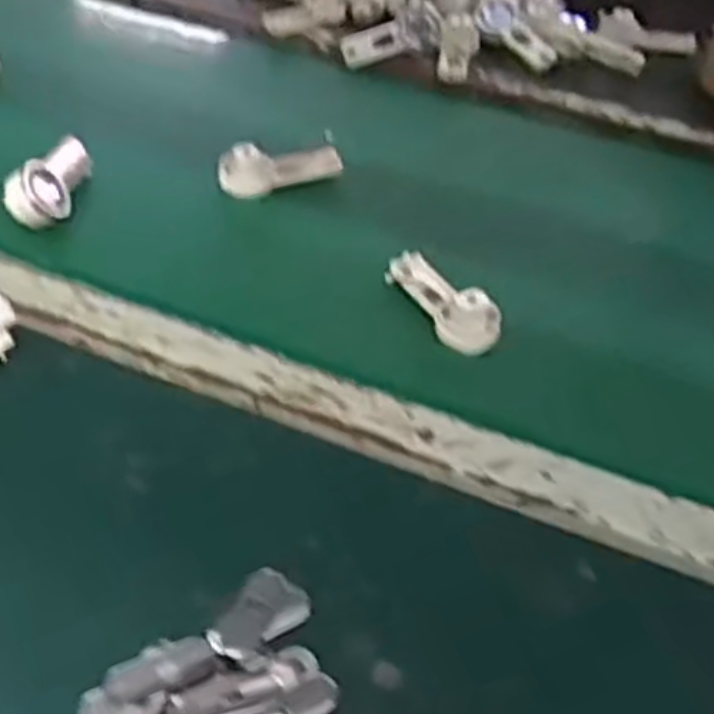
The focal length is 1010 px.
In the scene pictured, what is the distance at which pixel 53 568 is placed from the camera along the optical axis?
503mm

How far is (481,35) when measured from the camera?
947 mm

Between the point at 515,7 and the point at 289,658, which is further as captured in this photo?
the point at 515,7

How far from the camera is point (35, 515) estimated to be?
0.518 metres

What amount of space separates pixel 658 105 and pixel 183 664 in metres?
0.866

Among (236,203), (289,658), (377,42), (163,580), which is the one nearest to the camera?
(289,658)

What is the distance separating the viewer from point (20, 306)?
61.2 centimetres

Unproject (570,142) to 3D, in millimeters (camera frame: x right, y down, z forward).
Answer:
(186, -187, 887)

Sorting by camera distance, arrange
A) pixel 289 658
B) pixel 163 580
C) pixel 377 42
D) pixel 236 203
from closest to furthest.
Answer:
pixel 289 658, pixel 163 580, pixel 236 203, pixel 377 42

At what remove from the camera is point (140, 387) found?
58.8 cm

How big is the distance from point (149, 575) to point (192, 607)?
28mm

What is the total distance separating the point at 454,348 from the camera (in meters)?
0.644

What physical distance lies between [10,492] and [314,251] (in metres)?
0.283

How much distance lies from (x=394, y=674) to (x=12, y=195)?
0.410 metres

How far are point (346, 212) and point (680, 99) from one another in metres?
0.493

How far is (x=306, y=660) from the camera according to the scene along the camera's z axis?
462mm

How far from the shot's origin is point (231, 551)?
51.8 centimetres

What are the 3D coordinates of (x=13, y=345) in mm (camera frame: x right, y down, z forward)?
(-198, -7, 577)

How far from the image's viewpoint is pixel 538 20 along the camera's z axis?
95.1 cm

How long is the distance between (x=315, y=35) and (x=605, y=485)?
1.775 feet

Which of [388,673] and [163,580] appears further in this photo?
[163,580]

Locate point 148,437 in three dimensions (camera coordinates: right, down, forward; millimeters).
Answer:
(-117, 45, 562)
